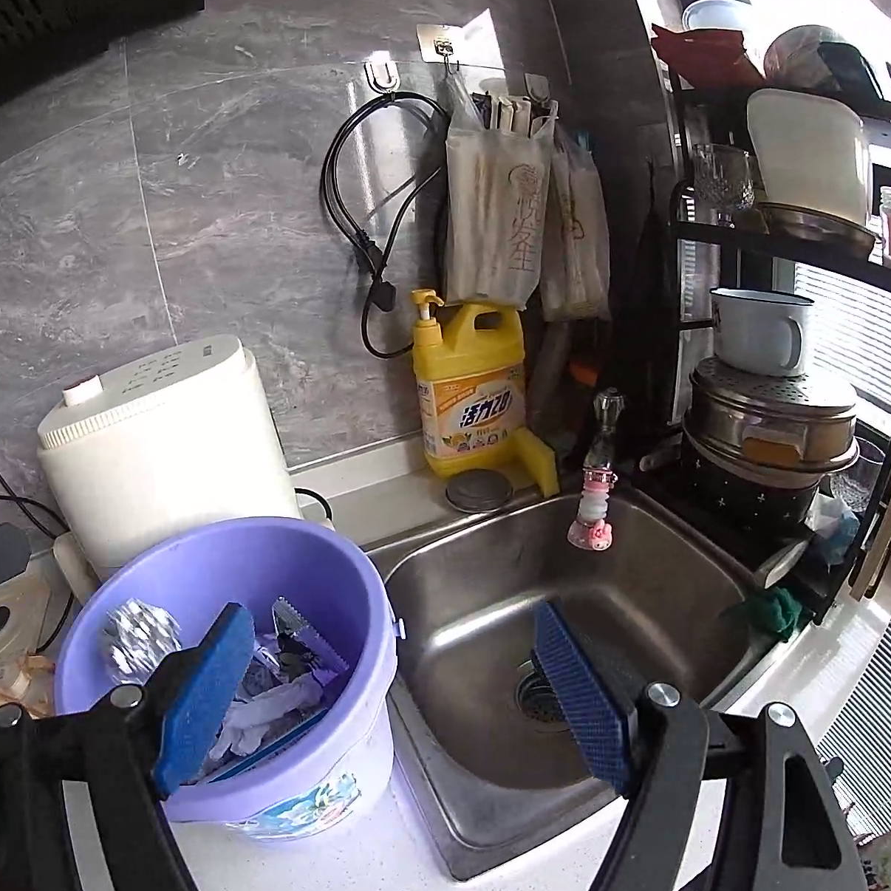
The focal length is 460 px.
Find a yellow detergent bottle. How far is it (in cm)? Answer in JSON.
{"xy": [468, 369], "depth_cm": 51.1}
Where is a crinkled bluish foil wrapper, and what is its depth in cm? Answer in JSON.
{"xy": [140, 635], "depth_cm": 22.8}
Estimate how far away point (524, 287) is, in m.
0.479
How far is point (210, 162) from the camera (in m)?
0.376
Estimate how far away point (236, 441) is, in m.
0.316
